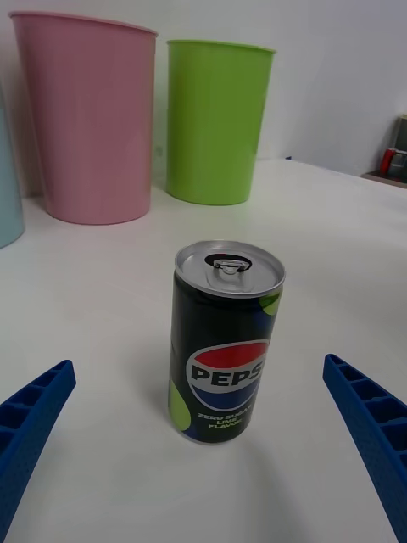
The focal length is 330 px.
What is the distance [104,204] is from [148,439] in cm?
31.8

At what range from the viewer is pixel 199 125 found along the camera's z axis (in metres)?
0.488

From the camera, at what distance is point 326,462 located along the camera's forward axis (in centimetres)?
18.5

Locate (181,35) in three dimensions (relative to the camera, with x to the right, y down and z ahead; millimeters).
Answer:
(-36, -404, 561)

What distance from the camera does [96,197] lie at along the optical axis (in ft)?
1.389

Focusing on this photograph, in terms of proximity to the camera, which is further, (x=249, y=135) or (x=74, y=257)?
(x=249, y=135)

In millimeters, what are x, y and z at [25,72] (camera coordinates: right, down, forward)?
(-198, -226, 371)

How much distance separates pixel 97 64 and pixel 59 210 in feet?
0.597

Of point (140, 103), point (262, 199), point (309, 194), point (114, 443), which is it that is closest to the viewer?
point (114, 443)

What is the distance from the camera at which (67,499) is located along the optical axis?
160mm

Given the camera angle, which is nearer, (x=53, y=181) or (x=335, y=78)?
(x=53, y=181)

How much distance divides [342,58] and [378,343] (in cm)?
93.9

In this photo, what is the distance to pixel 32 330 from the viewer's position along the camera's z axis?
25.9 cm

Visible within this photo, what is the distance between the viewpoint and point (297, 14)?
721mm

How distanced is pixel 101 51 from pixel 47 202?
7.90 inches

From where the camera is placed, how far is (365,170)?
137.2 cm

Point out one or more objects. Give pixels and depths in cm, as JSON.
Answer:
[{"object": "can", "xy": [227, 339], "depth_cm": 14.9}]

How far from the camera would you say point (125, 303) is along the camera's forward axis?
298 mm
